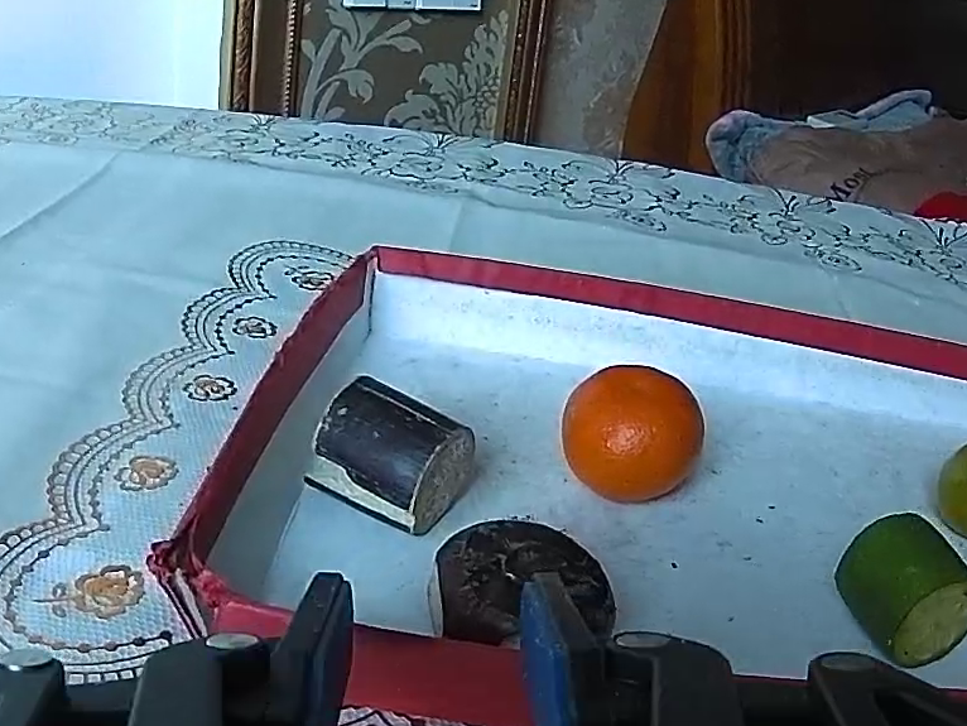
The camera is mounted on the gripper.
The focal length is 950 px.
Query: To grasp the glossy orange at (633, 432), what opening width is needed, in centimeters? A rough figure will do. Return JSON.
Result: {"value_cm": 4}
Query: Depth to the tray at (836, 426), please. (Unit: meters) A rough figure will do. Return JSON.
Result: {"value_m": 0.33}
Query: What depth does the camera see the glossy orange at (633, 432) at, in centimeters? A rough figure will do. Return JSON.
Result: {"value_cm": 27}
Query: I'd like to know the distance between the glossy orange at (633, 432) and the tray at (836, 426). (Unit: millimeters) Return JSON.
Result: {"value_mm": 115}
